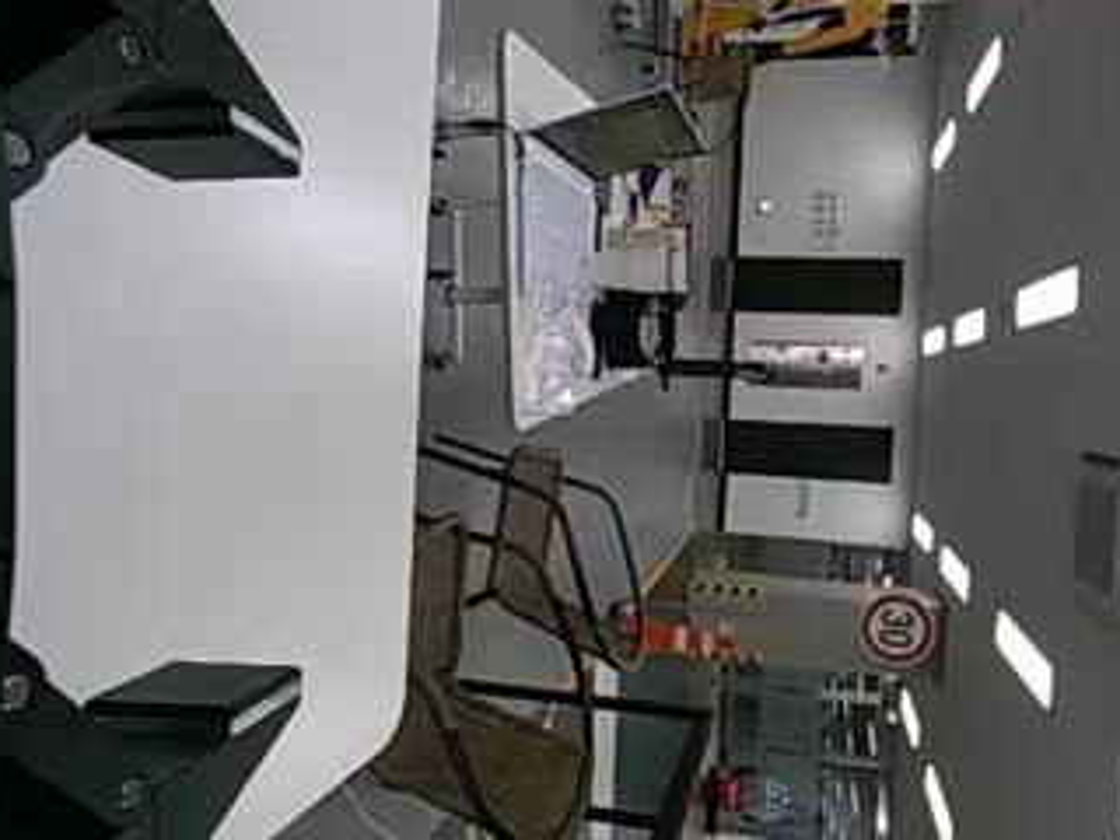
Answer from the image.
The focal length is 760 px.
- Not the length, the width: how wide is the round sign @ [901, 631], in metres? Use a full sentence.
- The round sign @ [901, 631] is approximately 0.444 m in width.
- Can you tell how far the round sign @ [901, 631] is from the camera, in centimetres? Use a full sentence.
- Seen from the camera, the round sign @ [901, 631] lies at a depth of 464.8 cm.
